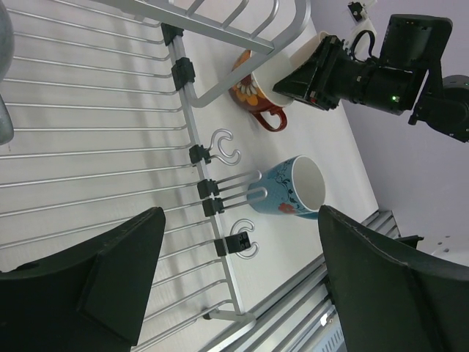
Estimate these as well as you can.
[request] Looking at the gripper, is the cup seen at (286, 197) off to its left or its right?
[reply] right
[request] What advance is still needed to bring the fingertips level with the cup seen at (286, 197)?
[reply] 15.0 cm
